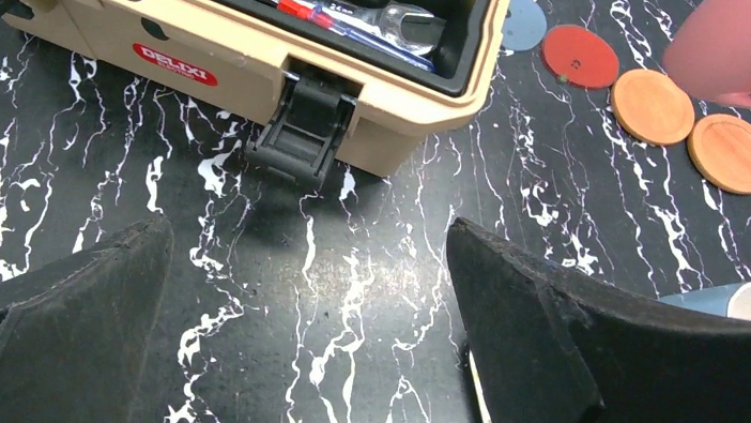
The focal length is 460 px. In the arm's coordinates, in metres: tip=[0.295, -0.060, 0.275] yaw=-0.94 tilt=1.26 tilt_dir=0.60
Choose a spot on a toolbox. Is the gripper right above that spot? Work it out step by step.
Toolbox: pixel (256, 5)
Going straight down, the gripper lands at: (281, 307)
Gap right in the image ≈ -0.028 m
Gap up in the image ≈ 0.165 m
Image right, in the arm's axes = (cos(yaw), sin(yaw)) = (cos(-0.94), sin(-0.94)) = (0.590, -0.808)
Image up, in the arm's axes = (-sin(yaw), cos(yaw)) = (0.808, 0.590)
Move = gap right × image right + gap up × image up = -0.028 × (0.590, -0.808) + 0.165 × (0.808, 0.590) = (0.117, 0.120) m
Goal = tip + move = (0.295, -0.060) + (0.117, 0.120) = (0.412, 0.060) m
Distance to move = √(0.117² + 0.120²) = 0.168 m
Lined up (within 0.02 m)? 0.168 ≥ 0.02, so no
